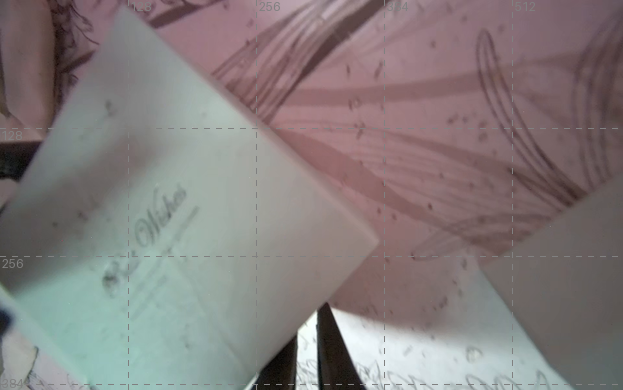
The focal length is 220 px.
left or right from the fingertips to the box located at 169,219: Left.
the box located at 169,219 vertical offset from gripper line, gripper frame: Up by 0.052 m.
